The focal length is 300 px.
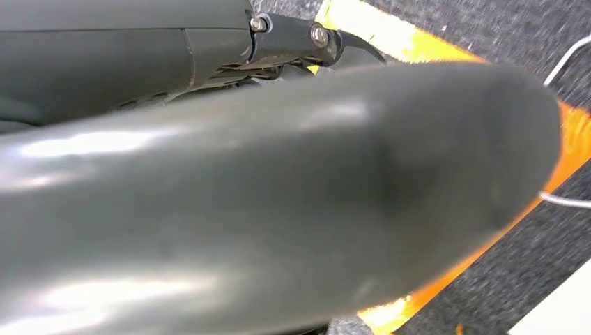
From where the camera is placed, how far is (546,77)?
0.117m
